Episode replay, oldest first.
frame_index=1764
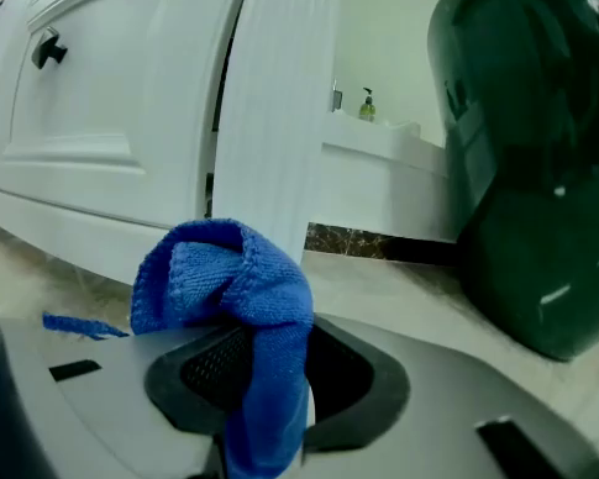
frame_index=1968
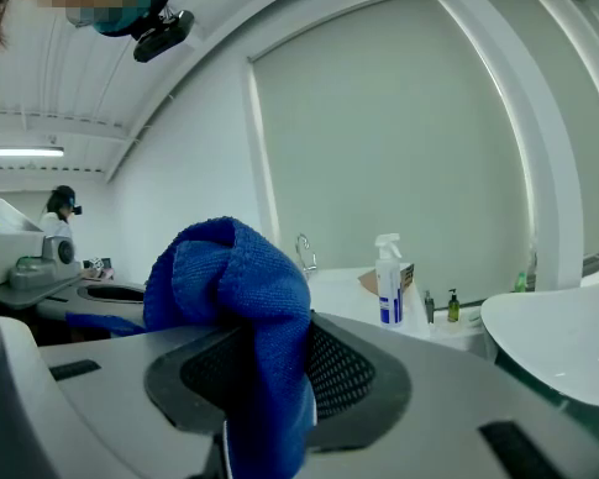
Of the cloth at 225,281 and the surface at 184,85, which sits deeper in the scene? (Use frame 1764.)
surface at 184,85
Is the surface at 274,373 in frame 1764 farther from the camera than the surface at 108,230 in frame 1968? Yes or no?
No.
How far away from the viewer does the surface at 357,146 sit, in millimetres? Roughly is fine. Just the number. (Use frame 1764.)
533
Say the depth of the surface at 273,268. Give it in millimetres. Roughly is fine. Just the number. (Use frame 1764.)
84
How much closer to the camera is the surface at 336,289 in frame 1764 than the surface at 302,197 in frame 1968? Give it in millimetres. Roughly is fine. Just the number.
738
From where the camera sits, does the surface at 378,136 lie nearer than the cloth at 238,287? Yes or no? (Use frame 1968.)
No.
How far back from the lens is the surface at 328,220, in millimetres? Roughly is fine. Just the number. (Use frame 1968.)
1175
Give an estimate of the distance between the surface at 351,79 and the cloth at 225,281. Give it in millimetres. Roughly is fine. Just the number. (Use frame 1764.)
888
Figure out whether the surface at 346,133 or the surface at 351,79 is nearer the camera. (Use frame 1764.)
surface at 346,133
